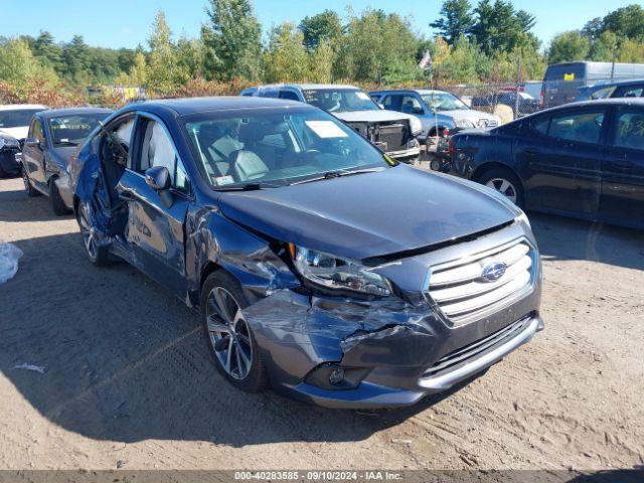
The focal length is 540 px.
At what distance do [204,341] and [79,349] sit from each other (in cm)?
103

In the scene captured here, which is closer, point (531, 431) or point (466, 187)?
point (531, 431)

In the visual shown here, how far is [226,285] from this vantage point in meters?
3.29

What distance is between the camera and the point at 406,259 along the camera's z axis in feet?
9.16

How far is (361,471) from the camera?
2727 mm

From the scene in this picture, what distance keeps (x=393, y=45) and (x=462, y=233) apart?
3626 centimetres

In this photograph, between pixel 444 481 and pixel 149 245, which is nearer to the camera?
pixel 444 481

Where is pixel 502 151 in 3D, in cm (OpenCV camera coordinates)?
(240, -120, 724)

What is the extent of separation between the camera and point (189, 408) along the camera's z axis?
131 inches

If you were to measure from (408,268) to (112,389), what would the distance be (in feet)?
7.05

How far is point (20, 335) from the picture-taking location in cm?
445

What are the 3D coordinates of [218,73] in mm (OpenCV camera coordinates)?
(-6052, -9831, 31969)

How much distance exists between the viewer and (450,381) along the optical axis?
2861 millimetres

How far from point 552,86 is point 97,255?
60.7ft

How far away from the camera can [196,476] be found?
2.76 meters

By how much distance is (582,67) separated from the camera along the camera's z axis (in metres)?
25.8

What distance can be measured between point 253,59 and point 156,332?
2988 cm

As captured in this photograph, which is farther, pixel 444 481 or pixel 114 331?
pixel 114 331

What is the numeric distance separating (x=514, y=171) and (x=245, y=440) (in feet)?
17.9

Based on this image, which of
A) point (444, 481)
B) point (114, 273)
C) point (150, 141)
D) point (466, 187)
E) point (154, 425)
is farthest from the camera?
point (114, 273)

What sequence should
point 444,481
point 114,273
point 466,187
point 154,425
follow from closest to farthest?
point 444,481 < point 154,425 < point 466,187 < point 114,273

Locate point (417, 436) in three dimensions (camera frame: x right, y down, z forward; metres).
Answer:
(0.52, 1.06, 2.98)

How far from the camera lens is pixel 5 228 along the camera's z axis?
7953mm
